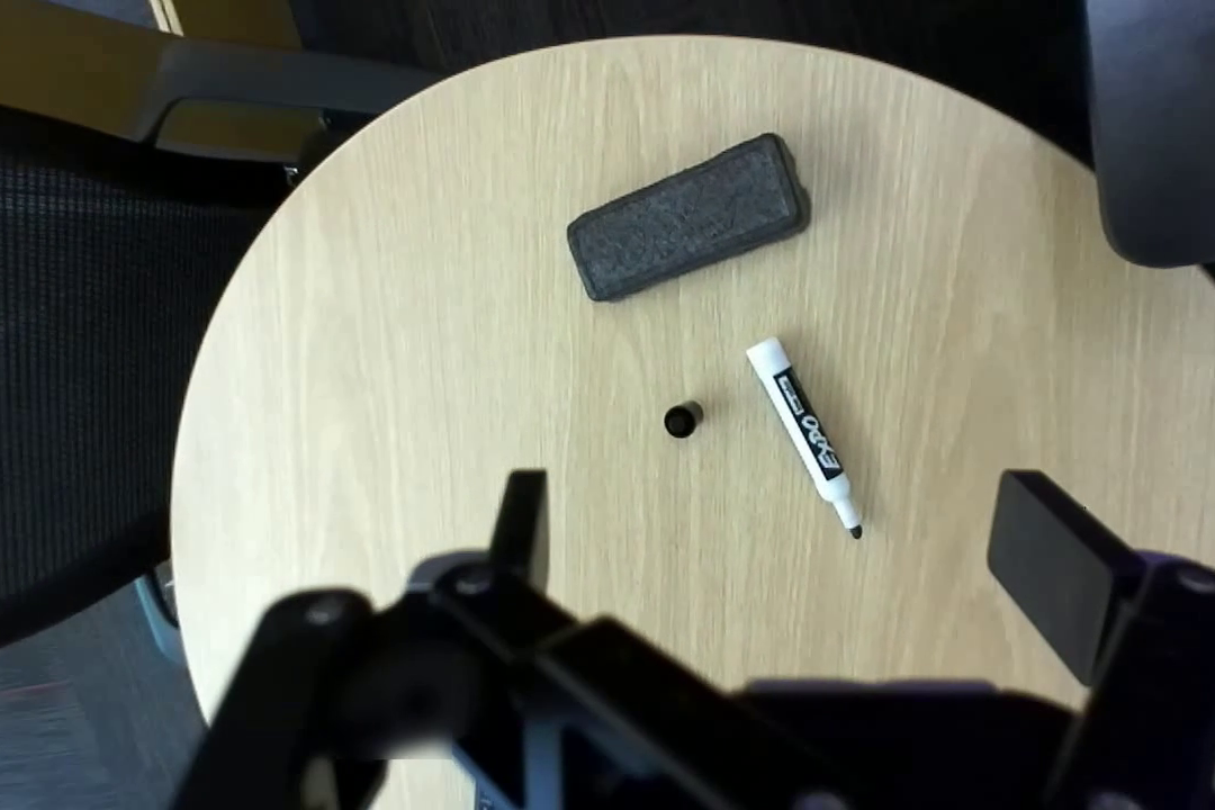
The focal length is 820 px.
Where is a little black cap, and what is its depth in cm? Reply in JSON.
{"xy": [683, 421], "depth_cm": 46.1}
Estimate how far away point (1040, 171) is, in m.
0.40
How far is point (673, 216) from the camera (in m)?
0.44
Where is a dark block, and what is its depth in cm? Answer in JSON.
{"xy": [686, 218], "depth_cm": 44.0}
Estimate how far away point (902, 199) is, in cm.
42.2
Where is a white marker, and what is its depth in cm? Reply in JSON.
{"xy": [798, 424], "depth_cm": 44.5}
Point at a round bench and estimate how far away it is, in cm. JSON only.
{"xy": [359, 394], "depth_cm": 57.4}
